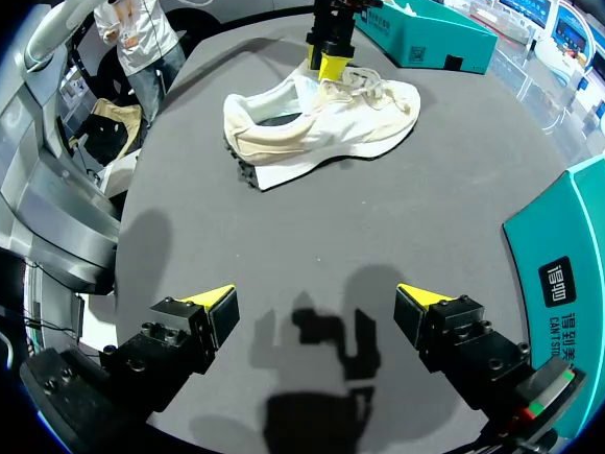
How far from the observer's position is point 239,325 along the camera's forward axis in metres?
0.23

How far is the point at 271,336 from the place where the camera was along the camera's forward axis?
8.68 inches

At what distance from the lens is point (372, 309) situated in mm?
216

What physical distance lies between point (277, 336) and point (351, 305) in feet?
0.28

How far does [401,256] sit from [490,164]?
0.23 meters

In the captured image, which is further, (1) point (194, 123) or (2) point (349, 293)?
(1) point (194, 123)

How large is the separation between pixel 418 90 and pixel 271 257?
41.1 centimetres

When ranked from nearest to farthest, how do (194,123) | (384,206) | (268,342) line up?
(268,342), (384,206), (194,123)

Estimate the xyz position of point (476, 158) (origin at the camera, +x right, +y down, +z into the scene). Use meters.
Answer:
(0.277, -0.105, 0.260)

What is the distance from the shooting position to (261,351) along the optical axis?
0.21 meters

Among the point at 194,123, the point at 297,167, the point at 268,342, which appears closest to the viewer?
the point at 268,342

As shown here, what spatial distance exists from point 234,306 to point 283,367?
5.92 inches

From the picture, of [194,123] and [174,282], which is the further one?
[194,123]

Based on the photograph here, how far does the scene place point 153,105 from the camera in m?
0.92

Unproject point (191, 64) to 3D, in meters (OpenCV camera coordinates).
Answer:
(-0.397, -0.545, 0.536)

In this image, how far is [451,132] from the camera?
285 millimetres

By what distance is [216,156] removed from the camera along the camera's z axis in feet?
1.08

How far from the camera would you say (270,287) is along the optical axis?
24.1 centimetres

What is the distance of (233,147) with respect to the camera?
0.26 meters

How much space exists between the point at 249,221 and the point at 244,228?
0.01 metres

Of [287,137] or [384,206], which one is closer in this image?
[287,137]

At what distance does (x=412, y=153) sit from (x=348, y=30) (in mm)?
193

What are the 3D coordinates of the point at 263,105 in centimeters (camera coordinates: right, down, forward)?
(-5.1, -14.9, 24.4)
